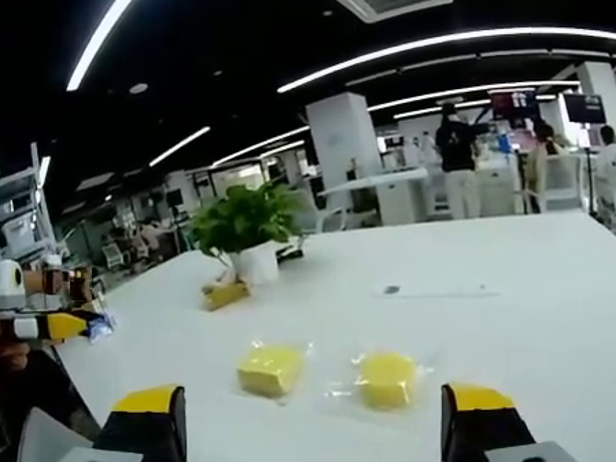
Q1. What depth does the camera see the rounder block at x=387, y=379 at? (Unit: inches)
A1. 12.7 inches

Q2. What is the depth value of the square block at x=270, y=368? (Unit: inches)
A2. 16.0 inches

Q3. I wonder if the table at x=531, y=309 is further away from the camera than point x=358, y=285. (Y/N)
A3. N

